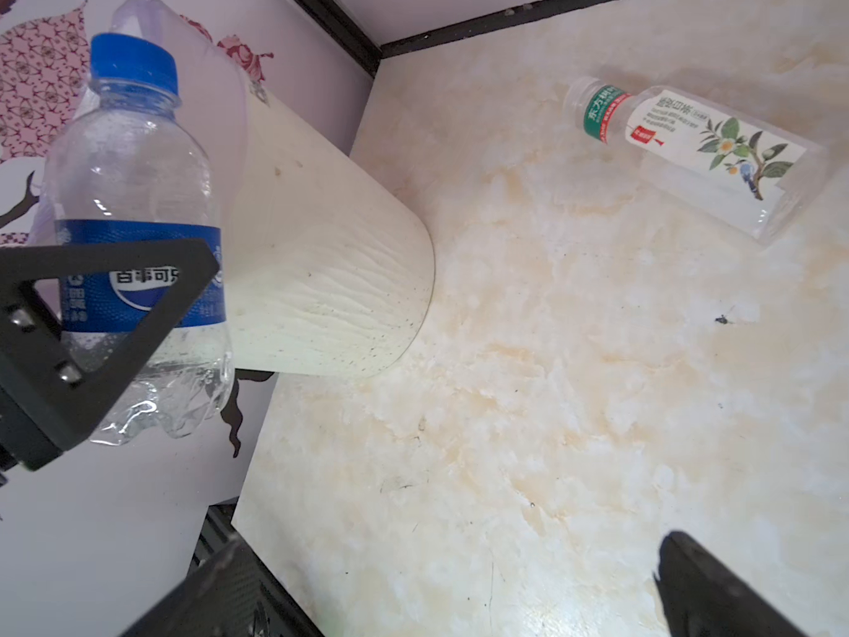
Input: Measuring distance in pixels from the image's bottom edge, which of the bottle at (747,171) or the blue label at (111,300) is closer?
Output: the blue label
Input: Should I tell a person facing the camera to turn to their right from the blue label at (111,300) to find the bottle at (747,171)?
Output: no
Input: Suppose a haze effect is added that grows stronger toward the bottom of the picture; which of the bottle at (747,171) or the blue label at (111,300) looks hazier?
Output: the blue label
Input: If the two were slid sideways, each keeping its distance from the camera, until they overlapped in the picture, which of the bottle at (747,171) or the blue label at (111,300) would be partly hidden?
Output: the bottle
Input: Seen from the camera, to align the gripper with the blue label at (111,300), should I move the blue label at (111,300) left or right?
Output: right
